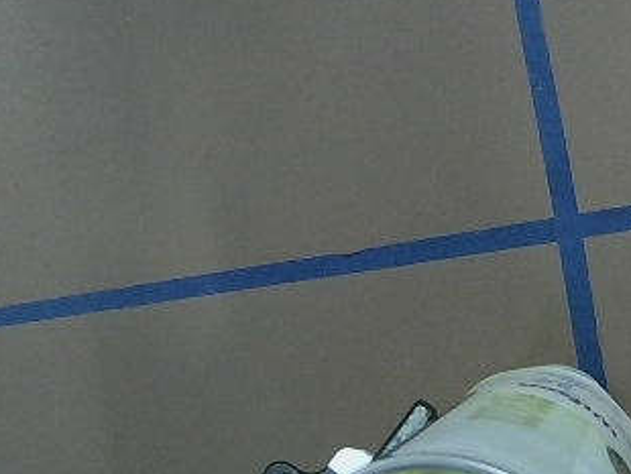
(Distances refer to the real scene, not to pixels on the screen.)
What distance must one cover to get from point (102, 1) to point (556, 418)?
12.52 inches

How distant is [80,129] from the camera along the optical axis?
465mm

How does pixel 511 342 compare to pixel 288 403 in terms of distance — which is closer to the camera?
pixel 511 342

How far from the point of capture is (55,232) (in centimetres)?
46.9

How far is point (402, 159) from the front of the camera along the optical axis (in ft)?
1.345

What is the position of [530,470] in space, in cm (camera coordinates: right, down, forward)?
(4.6, 5.1, 20.2)

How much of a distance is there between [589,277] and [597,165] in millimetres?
46

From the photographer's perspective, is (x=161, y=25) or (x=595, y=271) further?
(x=161, y=25)

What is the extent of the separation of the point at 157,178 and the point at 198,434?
0.123m

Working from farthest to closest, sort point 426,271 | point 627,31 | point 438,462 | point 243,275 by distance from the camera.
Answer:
point 243,275
point 426,271
point 627,31
point 438,462

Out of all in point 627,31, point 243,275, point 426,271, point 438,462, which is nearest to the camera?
point 438,462

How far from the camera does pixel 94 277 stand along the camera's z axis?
0.461 m

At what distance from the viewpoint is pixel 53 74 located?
18.56 inches

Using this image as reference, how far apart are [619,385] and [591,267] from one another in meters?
0.049

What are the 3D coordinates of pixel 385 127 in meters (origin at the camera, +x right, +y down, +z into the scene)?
(0.031, -0.048, 0.413)

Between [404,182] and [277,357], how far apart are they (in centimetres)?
9.8

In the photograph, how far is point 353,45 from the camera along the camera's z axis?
1.374ft

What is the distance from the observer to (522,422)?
0.771ft

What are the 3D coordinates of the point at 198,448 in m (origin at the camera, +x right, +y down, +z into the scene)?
(-0.055, 0.100, 0.441)

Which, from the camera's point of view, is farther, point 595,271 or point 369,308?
point 369,308

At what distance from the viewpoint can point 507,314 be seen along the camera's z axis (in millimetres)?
393

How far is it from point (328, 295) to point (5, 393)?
0.598 ft

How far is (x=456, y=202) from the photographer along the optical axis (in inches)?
15.80
